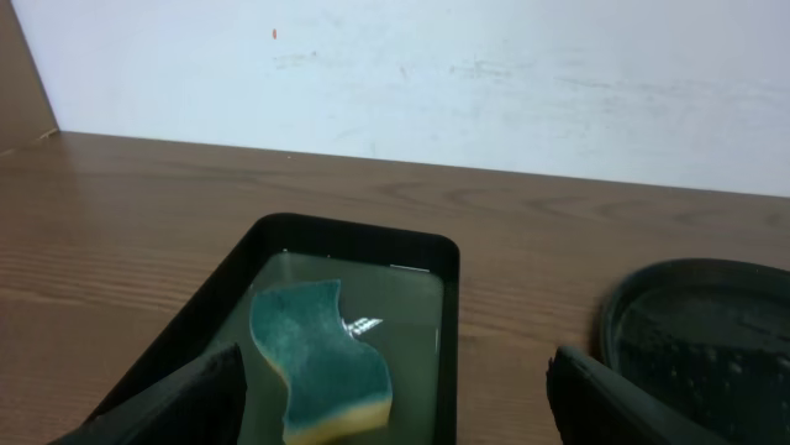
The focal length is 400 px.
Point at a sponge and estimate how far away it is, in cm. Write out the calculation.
Location: (330, 366)
Edges: (277, 373), (368, 344)
Apparent size = √((368 − 277)² + (373 − 344)²) = 96 px
Actual size ≈ 6.0 cm
Depth = focal length × actual size / apparent size = 400 × 6.0 / 96 = 25.0 cm
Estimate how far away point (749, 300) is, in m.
0.384
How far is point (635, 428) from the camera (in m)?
0.063
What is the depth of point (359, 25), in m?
0.511
